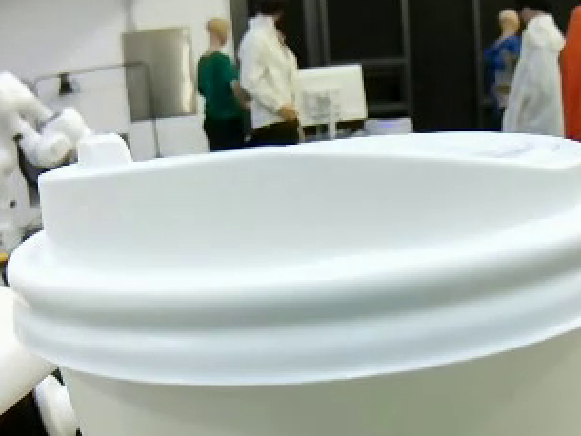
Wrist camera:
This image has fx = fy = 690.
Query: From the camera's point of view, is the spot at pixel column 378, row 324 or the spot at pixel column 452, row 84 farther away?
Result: The spot at pixel column 452, row 84
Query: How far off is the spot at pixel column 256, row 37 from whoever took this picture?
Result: Roughly 13.7 ft
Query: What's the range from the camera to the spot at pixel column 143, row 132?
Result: Roughly 19.7 ft
